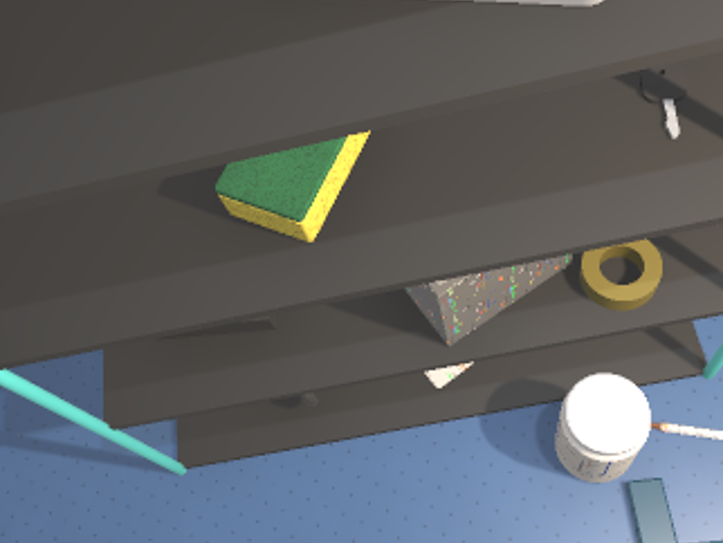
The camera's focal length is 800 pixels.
(1) Pick the nearer of the surface at x=607, y=328 and the surface at x=560, y=391.
Solution: The surface at x=607, y=328
(2) Where along the depth axis is the jar @ x=602, y=427, counting from the camera?
Solution: Approximately 61.6 cm
(3) When you look at this photo, can you tell me which of the two, the surface at x=10, y=295 or the surface at x=328, y=422, is positioned farther away from the camera that took it?
Solution: The surface at x=328, y=422
(4) Checking: how far is the surface at x=659, y=416 from my camera right now?
Solution: Approximately 72.8 cm
(5) Between the jar @ x=602, y=427 and the surface at x=641, y=535, how far is it?
Solution: Approximately 13.1 cm
(6) quick q: the surface at x=178, y=43 farther from cam than the surface at x=641, y=535? Answer yes or no.
Solution: No
(7) Say how far the surface at x=10, y=295 is from the surface at x=607, y=328.
Solution: Approximately 41.8 cm
(8) What is the true 3D distance from the surface at x=659, y=416 to the surface at x=328, y=422?
Solution: Approximately 30.3 cm
